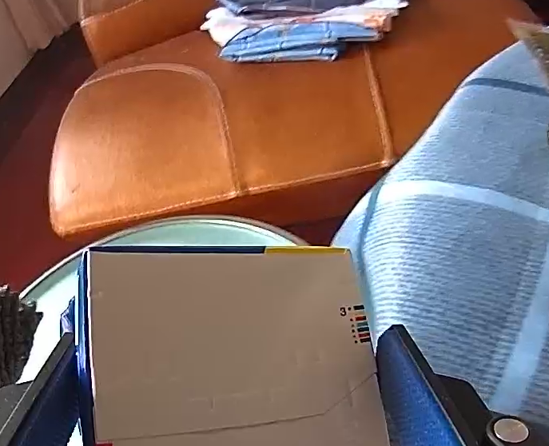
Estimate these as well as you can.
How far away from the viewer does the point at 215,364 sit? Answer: 10.4 cm
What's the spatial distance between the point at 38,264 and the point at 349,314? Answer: 129.3 cm
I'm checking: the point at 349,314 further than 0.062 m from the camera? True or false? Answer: true
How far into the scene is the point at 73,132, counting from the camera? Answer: 89.8 cm
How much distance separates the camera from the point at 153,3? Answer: 103.0 cm
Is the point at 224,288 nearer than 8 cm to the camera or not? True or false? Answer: false
